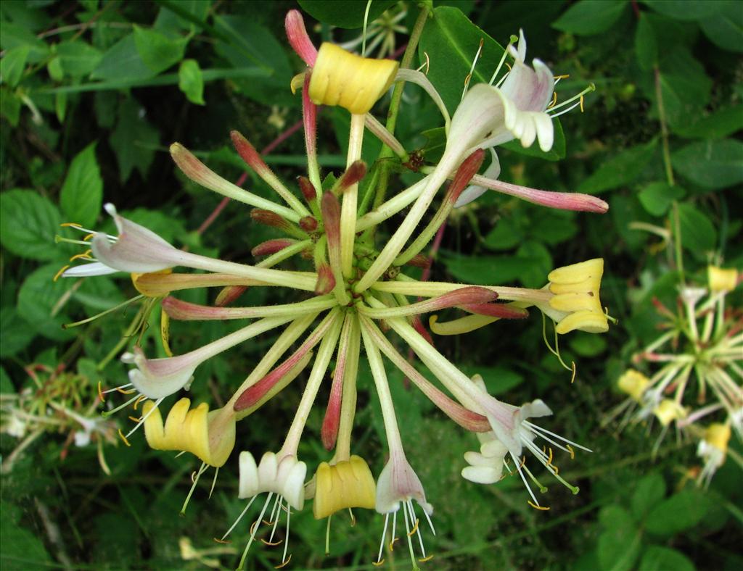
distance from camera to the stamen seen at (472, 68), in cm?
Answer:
18.4
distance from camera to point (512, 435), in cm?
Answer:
16.4
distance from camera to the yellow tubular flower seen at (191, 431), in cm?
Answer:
16.5
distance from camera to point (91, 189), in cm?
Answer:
25.5
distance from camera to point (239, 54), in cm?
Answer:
24.9
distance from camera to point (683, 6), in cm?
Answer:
22.9
